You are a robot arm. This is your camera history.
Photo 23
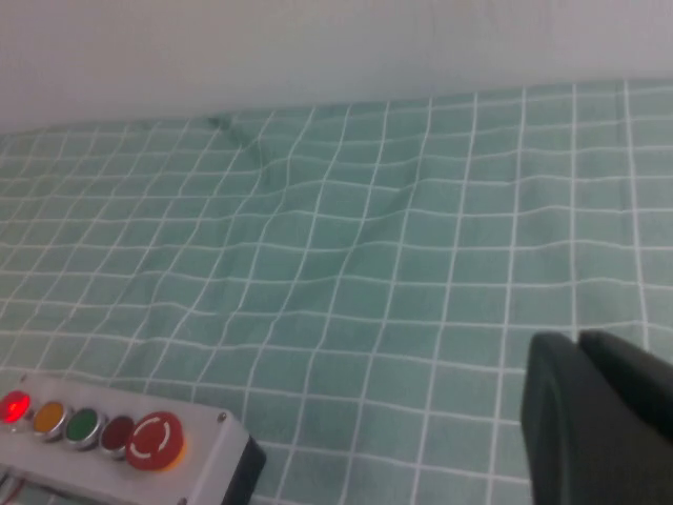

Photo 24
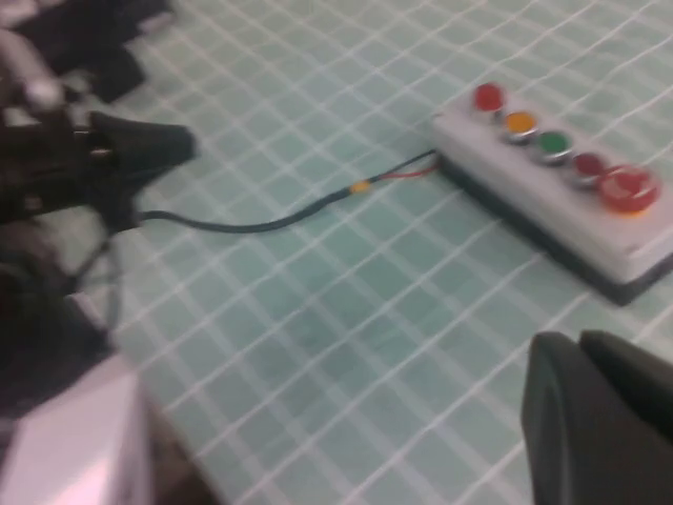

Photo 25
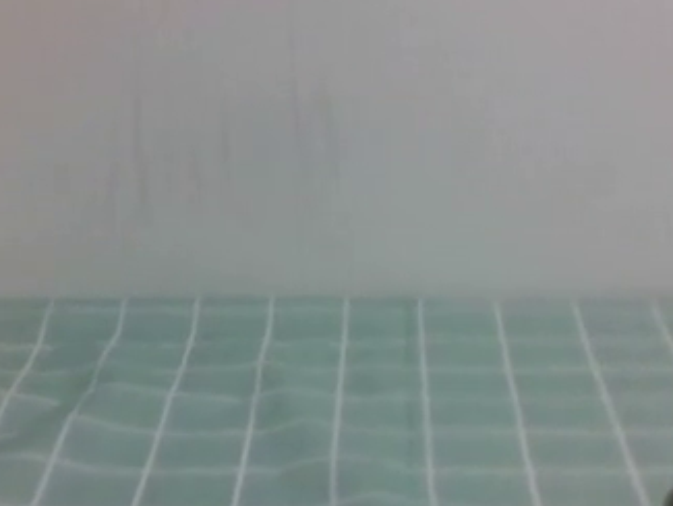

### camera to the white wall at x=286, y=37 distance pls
approximately 70.5 cm

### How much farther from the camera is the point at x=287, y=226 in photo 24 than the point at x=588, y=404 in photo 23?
40.2 cm

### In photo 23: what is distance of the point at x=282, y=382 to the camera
approximately 47.5 cm

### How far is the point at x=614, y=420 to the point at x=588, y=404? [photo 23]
approximately 0.6 cm

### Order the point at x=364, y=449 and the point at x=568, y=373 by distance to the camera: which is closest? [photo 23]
the point at x=568, y=373

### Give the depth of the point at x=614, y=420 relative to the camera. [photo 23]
approximately 6.8 cm

